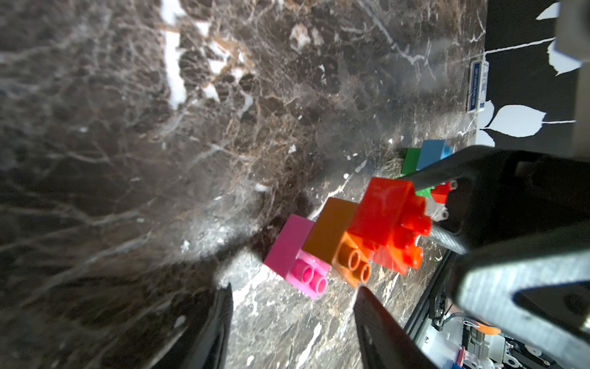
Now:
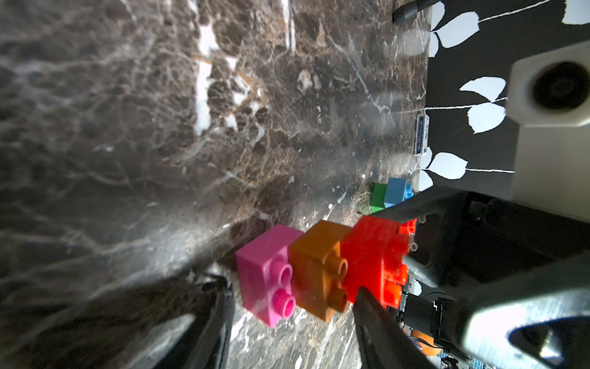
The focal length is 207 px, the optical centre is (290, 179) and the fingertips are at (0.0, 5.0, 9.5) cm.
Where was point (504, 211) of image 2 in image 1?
[554, 169]
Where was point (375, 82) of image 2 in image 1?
[402, 27]
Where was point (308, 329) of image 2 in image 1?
[327, 299]
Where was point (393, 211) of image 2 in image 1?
[412, 177]
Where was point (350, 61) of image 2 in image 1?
[363, 6]
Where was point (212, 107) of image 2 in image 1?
[186, 79]
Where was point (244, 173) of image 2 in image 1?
[233, 145]
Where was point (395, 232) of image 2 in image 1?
[408, 198]
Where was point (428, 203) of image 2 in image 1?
[454, 166]
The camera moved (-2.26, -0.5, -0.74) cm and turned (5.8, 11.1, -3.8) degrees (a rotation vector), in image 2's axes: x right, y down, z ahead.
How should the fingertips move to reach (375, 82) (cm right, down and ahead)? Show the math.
Match in image 1: (402, 27)
Lens distortion: small
With the camera's turn undone = (402, 27) rotated by (-5.8, -11.1, 3.8) degrees = (357, 73)
Parallax in x = 357 - 375 = -18 px
Pixels from centre = 357 - 290 = 67 px
Depth = (focal length * move right - pixels from centre * move ahead) / parallax = (207 * (-2.26) - 67 * (-0.74)) / (-18) = (-467.82 - (-49.58)) / (-18) = -418.24 / (-18) = 23.2 cm
Right of the camera ~ 9.6 cm
Down from the camera ~ -10.1 cm
From the fingertips = (right, down, depth) - fingertips = (9.6, -10.1, 23.2) - (0.0, 5.0, 9.5) = (9.6, -15.1, 13.7) cm
Between the fingers? no
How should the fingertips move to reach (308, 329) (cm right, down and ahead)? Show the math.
Match in image 1: (327, 299)
Lens distortion: small
With the camera's turn undone = (327, 299) rotated by (-5.8, -11.1, 3.8) degrees = (278, 328)
Parallax in x = 278 - 308 = -30 px
Pixels from centre = 278 - 290 = -12 px
Depth = (focal length * move right - pixels from centre * move ahead) / parallax = (207 * (-2.26) - (-12) * (-0.74)) / (-30) = (-467.82 - 8.88) / (-30) = -476.7 / (-30) = 15.9 cm
Right of the camera ~ 1.4 cm
Down from the camera ~ 10.8 cm
From the fingertips = (right, down, depth) - fingertips = (1.4, 10.8, 15.9) - (0.0, 5.0, 9.5) = (1.4, 5.8, 6.4) cm
Between the fingers? no
